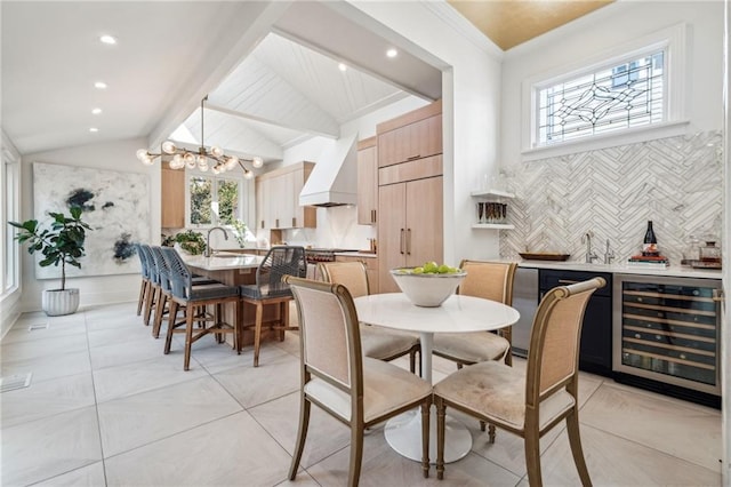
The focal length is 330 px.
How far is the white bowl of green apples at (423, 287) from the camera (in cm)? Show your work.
Edge pixels: (398, 287), (466, 274)
Real span ~ 34.9 cm
Span in pixels = sqrt((466 - 398)**2 + (287 - 274)**2) = 69 px
Depth = focal length * real span / span in pixels = 330 * 34.9 / 69 = 166.9 cm
